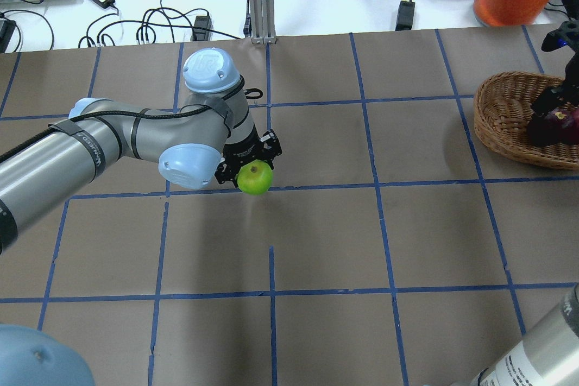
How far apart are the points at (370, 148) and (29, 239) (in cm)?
82.2
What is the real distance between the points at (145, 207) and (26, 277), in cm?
29.1
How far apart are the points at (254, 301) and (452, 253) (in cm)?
42.9
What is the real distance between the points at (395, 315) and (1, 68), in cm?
122.9
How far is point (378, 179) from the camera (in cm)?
87.9
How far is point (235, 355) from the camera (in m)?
0.740
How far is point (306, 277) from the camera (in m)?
0.796
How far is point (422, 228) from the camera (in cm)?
82.8
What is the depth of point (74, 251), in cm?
84.3
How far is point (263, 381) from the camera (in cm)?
71.7
